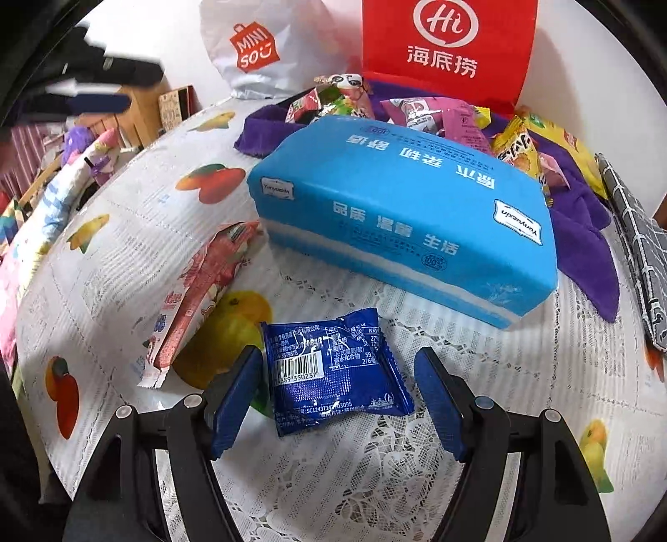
- Which one is farther, camera-wise: point <525, 177> or point <433, 391>?
= point <525, 177>
- Which one is farther, camera-wise: the blue tissue pack at pixel <400, 209> or point <210, 131>?
= point <210, 131>
- Which one is farther, camera-wise: point <254, 209> or point <351, 191>?
= point <254, 209>
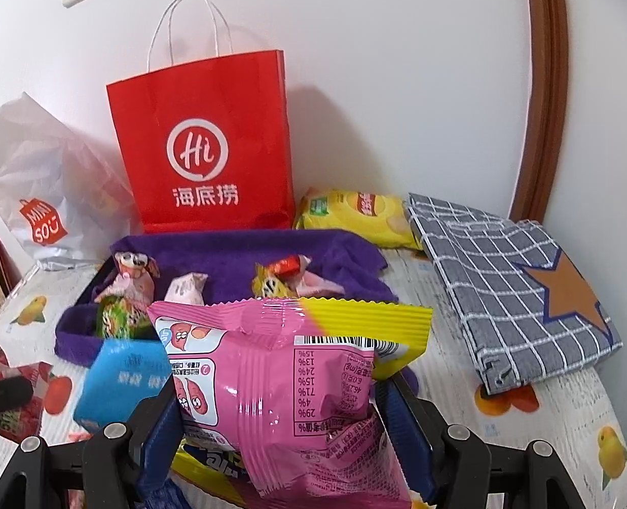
- Which one is farther, camera-wise: point <247, 457> or the yellow chip bag at pixel <354, 214>?
= yellow chip bag at pixel <354, 214>
- Which one is farther, camera-wise: point <112, 251> or point <499, 373>?
= point <112, 251>
- Which one is farther, camera-wise: the folded checked cloth at pixel <509, 287> or point <549, 376>?
= folded checked cloth at pixel <509, 287>
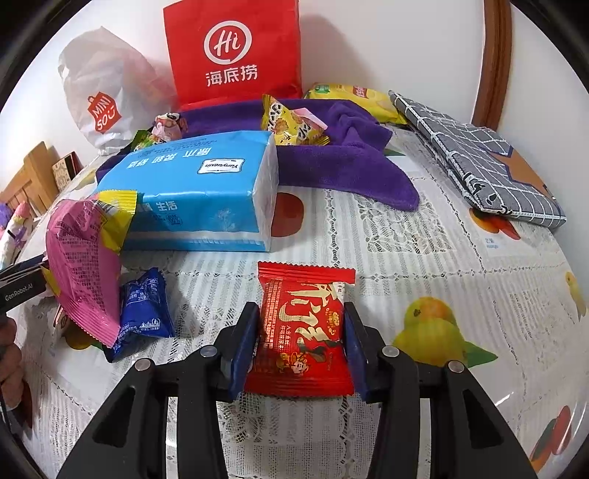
- Which one is farther, camera-wise: point <238, 357> or point <237, 285>?
= point <237, 285>
- Which one is farther, camera-wise: the red packet at pixel <304, 332> or point <254, 205>?
= point <254, 205>
- Which one is farther, camera-wise: point <478, 244> or point <167, 108>?
= point <167, 108>
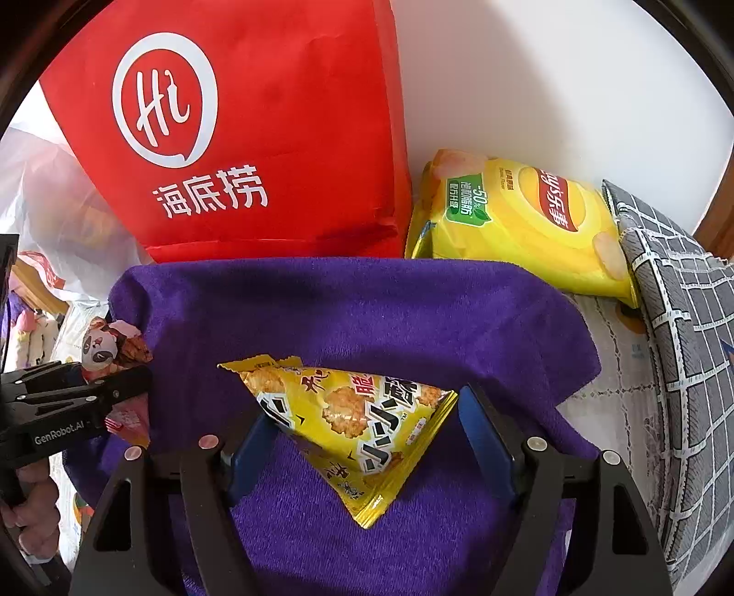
- Which one is farther, camera-wise: point <455, 482> or the yellow chips bag at pixel <523, 220>?
= yellow chips bag at pixel <523, 220>
- Which one is farther, camera-wise: point <588, 289> or the yellow triangular snack packet at pixel <353, 422>?
= point <588, 289>
- Which one is farther, camera-wise: point <218, 318> or point <503, 220>?
= point <218, 318>
